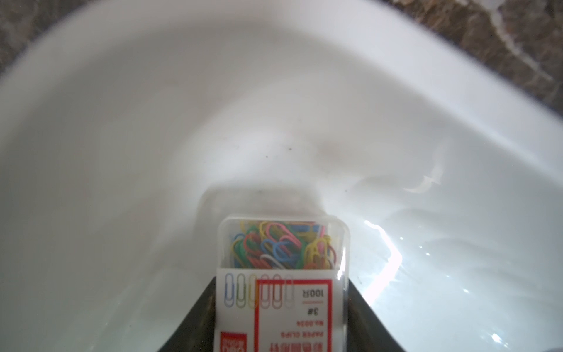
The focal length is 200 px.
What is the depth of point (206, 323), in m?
0.07
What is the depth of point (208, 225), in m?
0.10
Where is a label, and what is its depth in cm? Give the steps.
Location: (280, 309)
Endpoints: (216, 310), (342, 310)
Size in the image = 342 - 216 = 126 px
Actual size: about 4.7 cm
Distance from the camera = focal length * actual size / size in the image = 200 * 4.7 / 126 = 7.5 cm
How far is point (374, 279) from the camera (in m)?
0.10
